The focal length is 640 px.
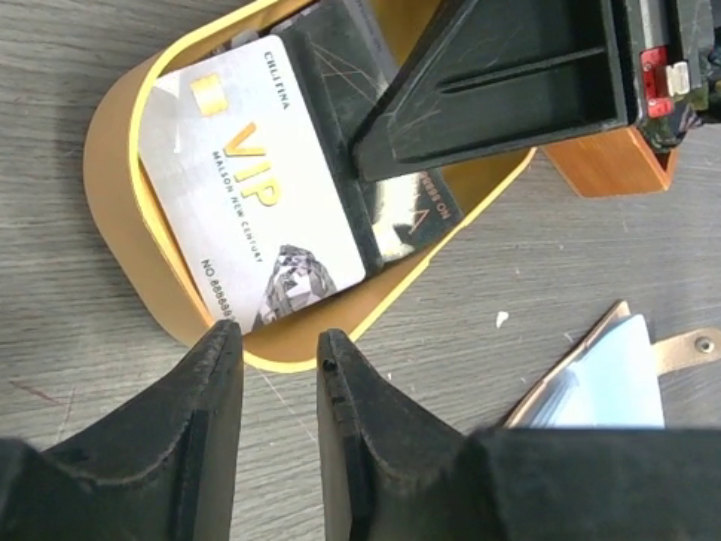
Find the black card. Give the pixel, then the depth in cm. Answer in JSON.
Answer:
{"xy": [345, 48], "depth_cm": 21.5}

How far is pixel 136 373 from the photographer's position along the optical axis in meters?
0.195

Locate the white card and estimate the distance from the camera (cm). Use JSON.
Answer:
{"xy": [259, 183], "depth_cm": 20.3}

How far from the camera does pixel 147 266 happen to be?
16.7 centimetres

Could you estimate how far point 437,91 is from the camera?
201 mm

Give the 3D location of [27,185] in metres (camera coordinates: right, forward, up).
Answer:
(-0.094, 0.172, 0.024)

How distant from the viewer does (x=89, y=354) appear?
18.5 centimetres

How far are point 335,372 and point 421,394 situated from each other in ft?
0.612

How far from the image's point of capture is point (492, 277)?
32.5 centimetres

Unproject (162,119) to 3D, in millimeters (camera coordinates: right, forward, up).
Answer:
(-59, 186, 45)

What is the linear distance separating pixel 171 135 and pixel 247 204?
0.104 feet

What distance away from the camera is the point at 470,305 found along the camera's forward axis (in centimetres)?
31.2

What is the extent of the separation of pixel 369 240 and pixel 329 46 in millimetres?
66

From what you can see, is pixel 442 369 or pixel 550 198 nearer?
pixel 442 369

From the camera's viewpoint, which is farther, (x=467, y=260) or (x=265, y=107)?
(x=467, y=260)

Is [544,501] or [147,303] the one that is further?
[147,303]

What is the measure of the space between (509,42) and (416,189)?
0.054 metres

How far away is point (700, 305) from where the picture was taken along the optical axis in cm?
50.3

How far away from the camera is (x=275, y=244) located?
8.11 inches
